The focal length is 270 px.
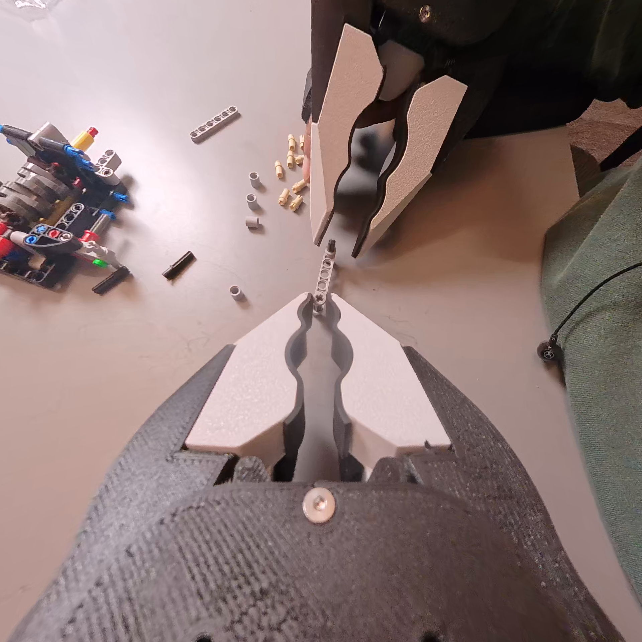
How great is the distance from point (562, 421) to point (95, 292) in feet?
0.991

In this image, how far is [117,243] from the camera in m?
0.185

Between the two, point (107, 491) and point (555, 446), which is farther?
point (555, 446)

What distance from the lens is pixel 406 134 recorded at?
0.481 feet

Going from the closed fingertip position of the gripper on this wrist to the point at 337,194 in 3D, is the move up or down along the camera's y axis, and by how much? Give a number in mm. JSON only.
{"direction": "up", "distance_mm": 84}

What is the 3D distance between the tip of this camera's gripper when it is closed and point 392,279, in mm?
64

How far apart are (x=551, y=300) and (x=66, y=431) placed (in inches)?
12.20

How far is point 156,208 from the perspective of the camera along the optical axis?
0.195 metres

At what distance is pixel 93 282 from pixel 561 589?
23.9 centimetres

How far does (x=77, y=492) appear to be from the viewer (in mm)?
140

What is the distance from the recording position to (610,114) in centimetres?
141.7

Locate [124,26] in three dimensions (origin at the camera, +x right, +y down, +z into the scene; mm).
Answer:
(-184, -276, 252)

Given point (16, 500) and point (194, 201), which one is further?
point (194, 201)

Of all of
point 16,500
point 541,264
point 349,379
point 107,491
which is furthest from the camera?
point 541,264

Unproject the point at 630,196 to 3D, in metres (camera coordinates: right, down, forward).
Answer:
(0.175, -0.070, 0.152)

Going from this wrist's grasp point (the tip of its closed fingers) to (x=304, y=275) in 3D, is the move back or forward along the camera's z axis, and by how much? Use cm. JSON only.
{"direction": "forward", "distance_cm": 3.4}

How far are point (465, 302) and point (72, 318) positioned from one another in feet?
0.840

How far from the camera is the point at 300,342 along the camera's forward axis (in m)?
0.104

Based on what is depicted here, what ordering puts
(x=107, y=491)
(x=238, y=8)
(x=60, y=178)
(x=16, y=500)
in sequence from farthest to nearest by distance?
(x=238, y=8) > (x=60, y=178) > (x=16, y=500) > (x=107, y=491)

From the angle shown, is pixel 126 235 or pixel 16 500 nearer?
pixel 16 500

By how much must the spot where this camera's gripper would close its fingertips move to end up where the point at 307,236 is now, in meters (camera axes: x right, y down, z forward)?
(-0.010, -0.047, 0.043)

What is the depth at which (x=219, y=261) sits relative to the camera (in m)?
0.186

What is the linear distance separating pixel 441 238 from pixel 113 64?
1.053 ft

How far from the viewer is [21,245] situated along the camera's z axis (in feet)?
0.522

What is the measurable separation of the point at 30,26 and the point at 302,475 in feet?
1.461

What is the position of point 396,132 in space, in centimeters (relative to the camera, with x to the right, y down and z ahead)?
(4.4, -11.0, 15.7)

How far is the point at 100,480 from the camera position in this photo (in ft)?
0.468
